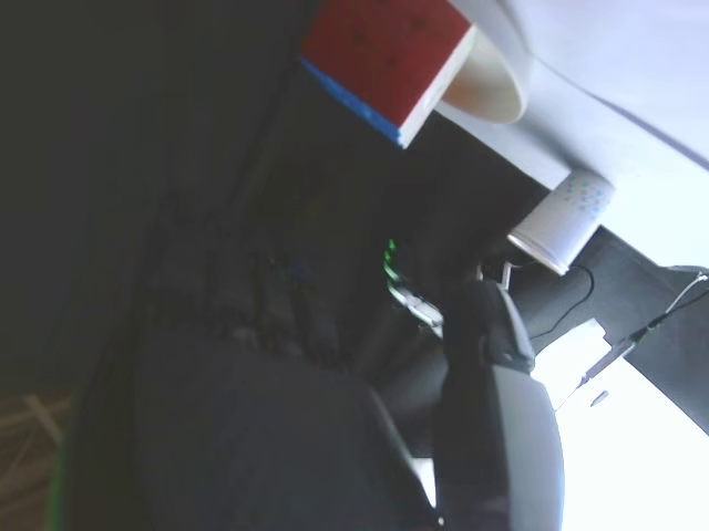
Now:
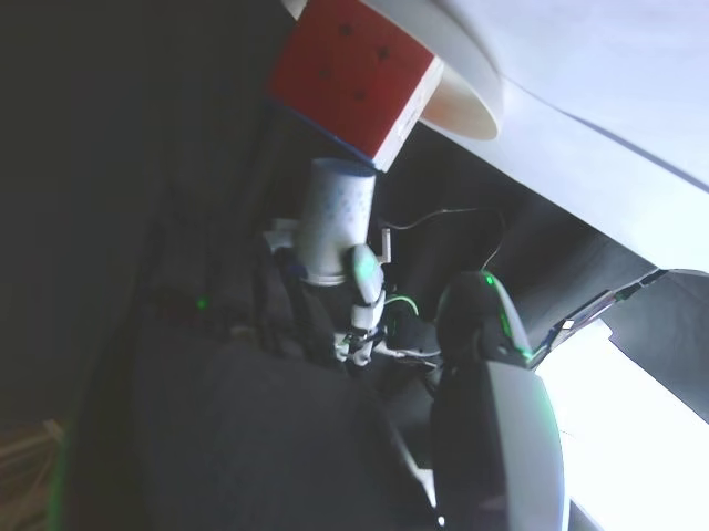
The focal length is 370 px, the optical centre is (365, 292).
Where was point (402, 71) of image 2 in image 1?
[436, 40]
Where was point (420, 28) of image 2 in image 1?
out of view
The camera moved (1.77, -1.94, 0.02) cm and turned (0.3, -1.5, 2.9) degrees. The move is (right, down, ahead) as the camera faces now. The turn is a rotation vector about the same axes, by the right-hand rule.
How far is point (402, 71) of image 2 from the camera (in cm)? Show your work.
Match in image 1: (436, 40)
Lens distortion: small
With the camera's turn undone = (436, 40) rotated by (-0.3, 1.5, -2.9) degrees = (433, 38)
Shift in y = 38 - 71 = -33 px
Pixels from centre = 38 - 292 = -254 px
Depth = (focal length * move down - pixels from centre * move ahead) / shift = (370 * (-1.94) - (-254) * 0.02) / (-33) = (-717.8 - (-5.08)) / (-33) = -712.72 / (-33) = 21.6 cm
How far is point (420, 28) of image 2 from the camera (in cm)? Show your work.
Match in image 1: out of view, so can't triangulate
Estimated depth: about 17.6 cm
